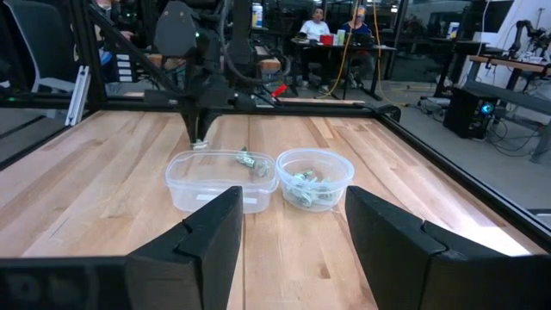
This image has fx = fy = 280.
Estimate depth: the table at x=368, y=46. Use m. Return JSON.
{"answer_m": 3.44}

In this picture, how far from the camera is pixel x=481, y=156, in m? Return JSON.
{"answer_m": 2.49}

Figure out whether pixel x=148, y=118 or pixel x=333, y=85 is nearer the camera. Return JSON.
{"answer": "pixel x=148, y=118"}

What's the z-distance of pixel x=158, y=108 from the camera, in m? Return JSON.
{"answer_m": 0.70}

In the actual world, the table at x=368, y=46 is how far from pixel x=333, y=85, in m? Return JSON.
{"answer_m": 0.62}

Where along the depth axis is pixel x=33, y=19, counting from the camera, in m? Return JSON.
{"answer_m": 0.74}

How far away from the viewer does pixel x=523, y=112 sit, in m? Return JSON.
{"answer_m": 3.01}

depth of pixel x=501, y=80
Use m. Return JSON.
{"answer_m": 3.03}

